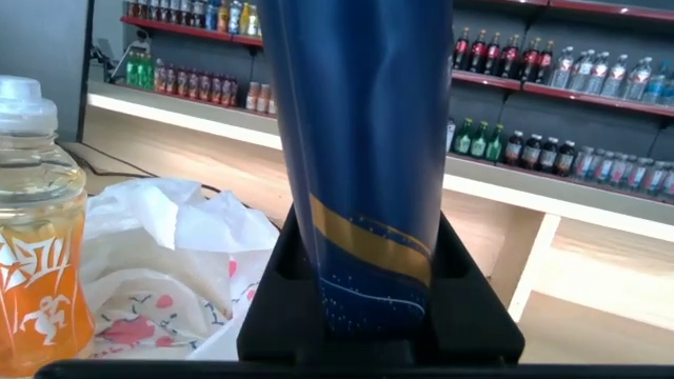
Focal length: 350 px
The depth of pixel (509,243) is 18.3 inches.
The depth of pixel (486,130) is 65.0 inches.
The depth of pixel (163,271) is 13.4 inches.
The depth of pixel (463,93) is 68.2 inches.
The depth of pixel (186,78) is 67.3 inches.
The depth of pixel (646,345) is 16.6 inches.
